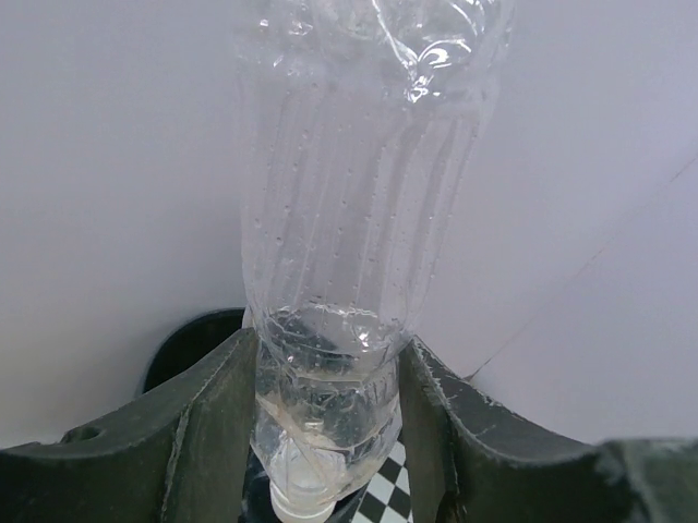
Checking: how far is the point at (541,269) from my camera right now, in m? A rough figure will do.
0.75 meters.
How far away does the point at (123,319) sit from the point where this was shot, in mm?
453 millimeters.
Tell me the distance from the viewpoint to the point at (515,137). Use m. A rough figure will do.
0.50 meters.
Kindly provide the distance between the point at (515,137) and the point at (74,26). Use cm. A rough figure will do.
41 centimeters.
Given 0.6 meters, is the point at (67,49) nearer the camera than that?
Yep.
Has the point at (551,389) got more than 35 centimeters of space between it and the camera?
Yep.
